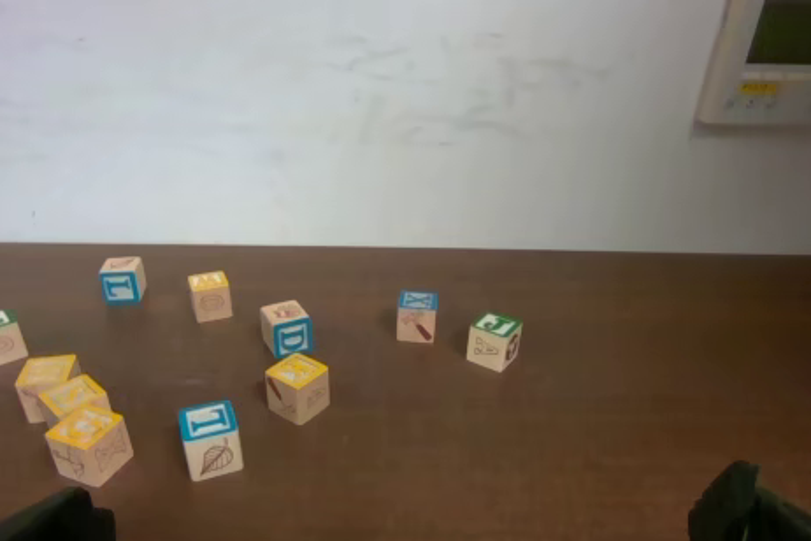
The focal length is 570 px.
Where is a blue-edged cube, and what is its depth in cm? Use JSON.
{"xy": [123, 269], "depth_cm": 49.7}
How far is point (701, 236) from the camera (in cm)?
62.3
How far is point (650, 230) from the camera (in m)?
0.621
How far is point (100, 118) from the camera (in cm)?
56.0
